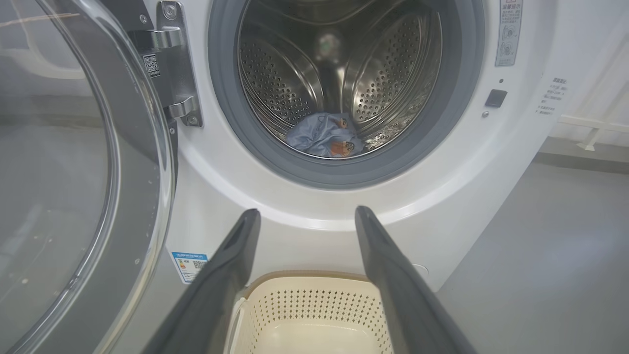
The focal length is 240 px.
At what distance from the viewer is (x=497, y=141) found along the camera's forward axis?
1.079ft

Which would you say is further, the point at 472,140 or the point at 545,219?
the point at 545,219

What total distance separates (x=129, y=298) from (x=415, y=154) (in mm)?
353

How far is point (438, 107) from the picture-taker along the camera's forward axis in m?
0.326

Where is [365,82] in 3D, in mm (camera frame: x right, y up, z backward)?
(130, 227, -614)

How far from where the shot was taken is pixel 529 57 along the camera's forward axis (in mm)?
272

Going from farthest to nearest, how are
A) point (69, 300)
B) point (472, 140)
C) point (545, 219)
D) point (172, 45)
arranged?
point (545, 219) > point (472, 140) > point (172, 45) > point (69, 300)

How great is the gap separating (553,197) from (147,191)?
1380 millimetres

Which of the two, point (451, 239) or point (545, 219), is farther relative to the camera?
point (545, 219)

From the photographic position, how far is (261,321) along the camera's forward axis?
0.441 metres

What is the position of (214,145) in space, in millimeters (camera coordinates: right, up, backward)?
(-140, 36, -337)

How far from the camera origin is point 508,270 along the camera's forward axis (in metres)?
0.635

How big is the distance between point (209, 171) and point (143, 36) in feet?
0.628

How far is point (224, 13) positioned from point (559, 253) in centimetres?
104.3

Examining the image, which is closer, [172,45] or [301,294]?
[172,45]

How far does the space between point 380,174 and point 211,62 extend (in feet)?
0.901

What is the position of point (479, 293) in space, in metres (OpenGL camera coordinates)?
(0.399, -0.295, -0.569)

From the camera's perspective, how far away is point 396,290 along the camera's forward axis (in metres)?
0.064

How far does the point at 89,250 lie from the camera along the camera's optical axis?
18.5cm

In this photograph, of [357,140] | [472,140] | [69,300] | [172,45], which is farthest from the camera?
[357,140]

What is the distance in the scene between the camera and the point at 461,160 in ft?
1.168

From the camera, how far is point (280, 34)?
53.7 cm

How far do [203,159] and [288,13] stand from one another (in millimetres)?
380
